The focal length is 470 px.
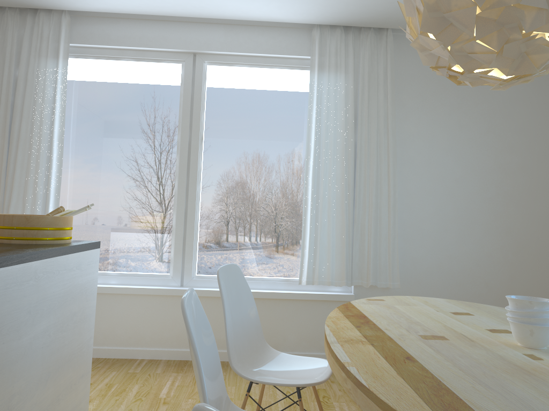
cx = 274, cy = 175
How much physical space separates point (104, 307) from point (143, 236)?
2.01 feet

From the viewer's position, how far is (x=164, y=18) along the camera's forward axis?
3.89m

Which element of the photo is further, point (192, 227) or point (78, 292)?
point (192, 227)

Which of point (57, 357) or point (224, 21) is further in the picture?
point (224, 21)

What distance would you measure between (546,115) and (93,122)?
12.3 ft

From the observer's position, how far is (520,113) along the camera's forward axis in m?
3.96

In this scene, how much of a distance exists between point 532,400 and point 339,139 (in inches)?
111

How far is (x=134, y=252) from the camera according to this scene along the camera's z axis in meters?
3.81

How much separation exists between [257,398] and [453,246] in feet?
6.45

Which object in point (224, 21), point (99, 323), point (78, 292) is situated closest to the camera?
point (78, 292)

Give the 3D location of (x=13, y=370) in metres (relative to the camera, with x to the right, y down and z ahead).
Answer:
(-0.97, 0.73, 1.76)

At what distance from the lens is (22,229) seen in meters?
2.28

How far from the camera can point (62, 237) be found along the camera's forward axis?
2.41 meters

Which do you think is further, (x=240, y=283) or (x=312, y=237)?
(x=312, y=237)

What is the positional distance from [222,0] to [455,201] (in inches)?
95.2

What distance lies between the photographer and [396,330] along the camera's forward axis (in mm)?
1742

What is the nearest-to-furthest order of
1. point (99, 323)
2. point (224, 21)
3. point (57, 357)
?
point (57, 357), point (99, 323), point (224, 21)

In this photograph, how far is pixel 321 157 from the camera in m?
3.79

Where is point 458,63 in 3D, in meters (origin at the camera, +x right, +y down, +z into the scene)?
(0.60, -0.36, 1.54)

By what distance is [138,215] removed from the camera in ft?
12.6

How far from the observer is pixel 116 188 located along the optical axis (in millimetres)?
3852

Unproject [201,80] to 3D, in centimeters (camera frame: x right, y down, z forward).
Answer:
(-61, -79, 393)

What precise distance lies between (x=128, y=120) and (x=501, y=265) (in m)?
3.26
